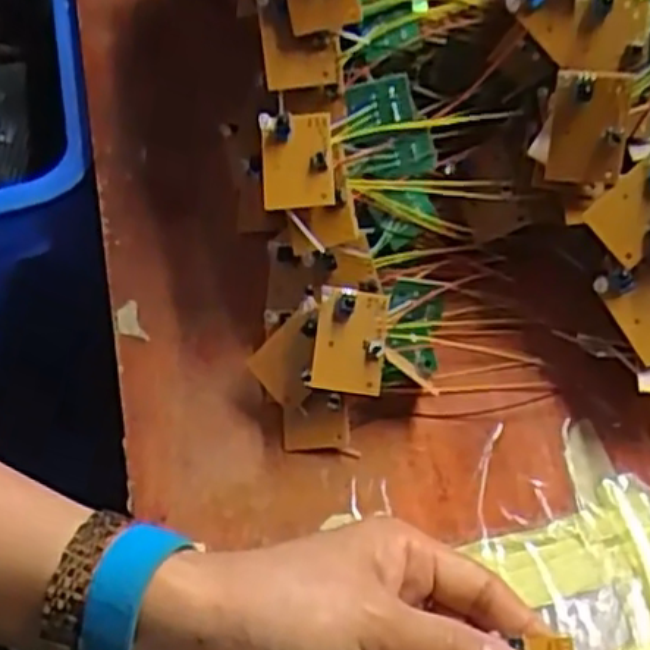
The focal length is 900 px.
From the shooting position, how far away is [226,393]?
0.432m

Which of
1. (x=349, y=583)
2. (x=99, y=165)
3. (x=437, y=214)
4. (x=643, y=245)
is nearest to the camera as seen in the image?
(x=349, y=583)

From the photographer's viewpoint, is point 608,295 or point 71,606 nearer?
point 71,606

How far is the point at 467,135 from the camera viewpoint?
0.455 m

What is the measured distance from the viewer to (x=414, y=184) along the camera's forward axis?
16.93 inches

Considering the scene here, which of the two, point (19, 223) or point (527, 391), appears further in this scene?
point (19, 223)

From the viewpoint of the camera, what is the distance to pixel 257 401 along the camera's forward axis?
424mm

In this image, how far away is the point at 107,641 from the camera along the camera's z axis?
0.307 m

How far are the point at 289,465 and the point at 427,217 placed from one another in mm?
139

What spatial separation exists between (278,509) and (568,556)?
4.99 inches

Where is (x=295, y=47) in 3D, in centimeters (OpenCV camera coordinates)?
(-1.4, -13.1, 42.7)

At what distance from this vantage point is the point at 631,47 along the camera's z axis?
1.287 feet

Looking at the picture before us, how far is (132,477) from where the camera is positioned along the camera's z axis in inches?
16.30

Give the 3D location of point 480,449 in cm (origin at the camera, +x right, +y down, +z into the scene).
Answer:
(7.0, 5.6, 39.9)

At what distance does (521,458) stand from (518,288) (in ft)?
0.297

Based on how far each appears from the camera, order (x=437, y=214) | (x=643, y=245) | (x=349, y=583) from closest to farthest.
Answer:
(x=349, y=583) → (x=643, y=245) → (x=437, y=214)

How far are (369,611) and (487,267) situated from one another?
8.34 inches

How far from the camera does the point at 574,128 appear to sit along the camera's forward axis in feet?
1.266

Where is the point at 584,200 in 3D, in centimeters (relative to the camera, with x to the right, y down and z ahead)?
(11.7, -5.6, 40.1)

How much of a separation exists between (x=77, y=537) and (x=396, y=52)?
0.284 meters

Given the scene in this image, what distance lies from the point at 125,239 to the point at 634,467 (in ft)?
0.956

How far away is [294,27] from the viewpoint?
42.9 cm

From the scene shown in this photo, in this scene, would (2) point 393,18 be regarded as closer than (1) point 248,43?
Yes
